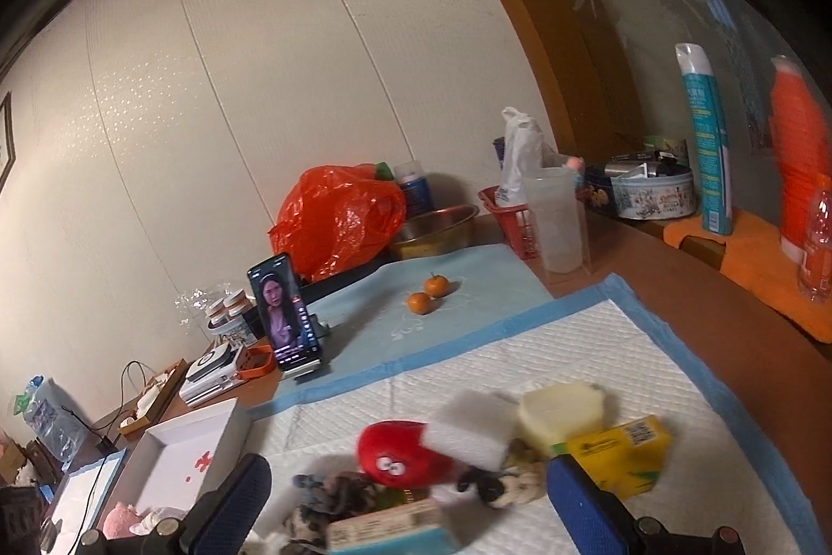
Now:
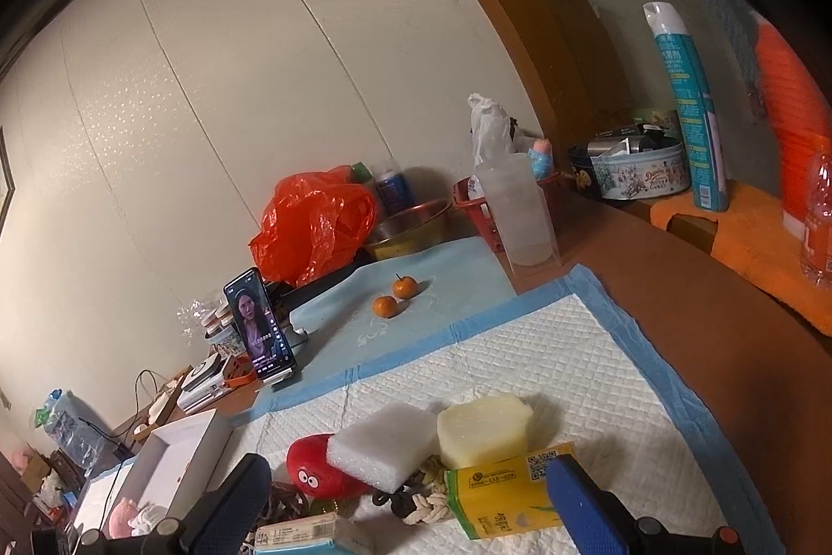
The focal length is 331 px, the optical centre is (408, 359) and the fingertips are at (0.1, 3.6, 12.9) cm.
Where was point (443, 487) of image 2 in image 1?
[532, 466]
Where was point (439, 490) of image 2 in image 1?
[528, 470]
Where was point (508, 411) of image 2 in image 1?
[582, 395]
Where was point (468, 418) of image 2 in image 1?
[546, 401]
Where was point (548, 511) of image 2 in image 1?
[637, 476]
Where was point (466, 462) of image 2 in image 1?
[555, 441]
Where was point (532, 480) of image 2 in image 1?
[634, 445]
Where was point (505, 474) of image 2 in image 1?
[608, 443]
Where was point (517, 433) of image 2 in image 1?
[596, 414]
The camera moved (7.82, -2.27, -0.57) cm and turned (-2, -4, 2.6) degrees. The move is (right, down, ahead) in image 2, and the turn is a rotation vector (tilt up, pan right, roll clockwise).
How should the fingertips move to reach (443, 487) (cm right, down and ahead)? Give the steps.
In image 1: (532, 466)
Lens distortion: too large to triangulate
Depth by eye ≈ 20.6 cm
Right of the camera ≈ 2.3 cm
Down from the camera ≈ 8.5 cm
From the fingertips = (right, down, depth) − fingertips = (2.3, 8.5, 20.6) − (0.1, 3.6, 12.9) = (2.2, 4.9, 7.7) cm
Would the fingertips close on that exact spot? no
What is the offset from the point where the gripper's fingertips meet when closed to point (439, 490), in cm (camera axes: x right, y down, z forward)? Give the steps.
In image 1: (528, 470)
Lens distortion: too large to triangulate
Depth by eye ≈ 20.8 cm
Right of the camera ≈ 2.0 cm
Down from the camera ≈ 8.8 cm
From the fingertips = (right, down, depth) − fingertips = (2.0, 8.8, 20.8) − (0.1, 3.6, 12.9) = (1.9, 5.2, 7.9) cm
Would the fingertips close on that exact spot? no
